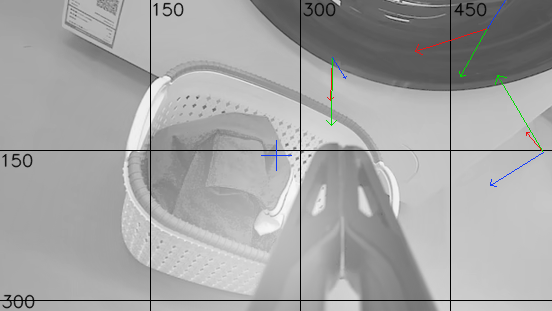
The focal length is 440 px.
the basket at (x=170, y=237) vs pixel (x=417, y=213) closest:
basket at (x=170, y=237)
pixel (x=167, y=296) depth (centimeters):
50
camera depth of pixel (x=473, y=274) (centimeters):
71
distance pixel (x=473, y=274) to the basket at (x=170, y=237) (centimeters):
54
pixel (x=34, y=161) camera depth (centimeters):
51
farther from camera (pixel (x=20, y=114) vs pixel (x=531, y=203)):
pixel (x=531, y=203)
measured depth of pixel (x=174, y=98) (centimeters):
49
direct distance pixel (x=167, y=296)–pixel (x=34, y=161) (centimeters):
20
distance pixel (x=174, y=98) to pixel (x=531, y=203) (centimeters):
81
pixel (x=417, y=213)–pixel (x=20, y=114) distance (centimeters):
58
